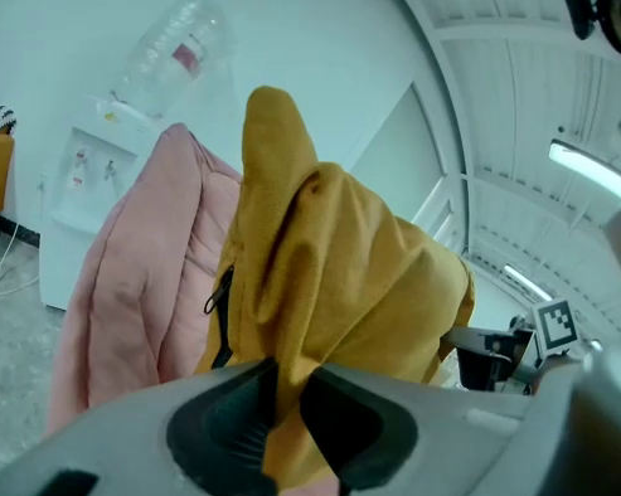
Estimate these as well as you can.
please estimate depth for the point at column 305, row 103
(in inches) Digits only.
38.0
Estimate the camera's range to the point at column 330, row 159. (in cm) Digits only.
122.0
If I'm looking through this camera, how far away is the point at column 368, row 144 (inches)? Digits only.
56.3
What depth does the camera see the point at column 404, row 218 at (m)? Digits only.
2.254
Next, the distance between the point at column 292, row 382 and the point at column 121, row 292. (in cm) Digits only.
22.1
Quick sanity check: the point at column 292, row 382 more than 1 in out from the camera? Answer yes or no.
Yes.
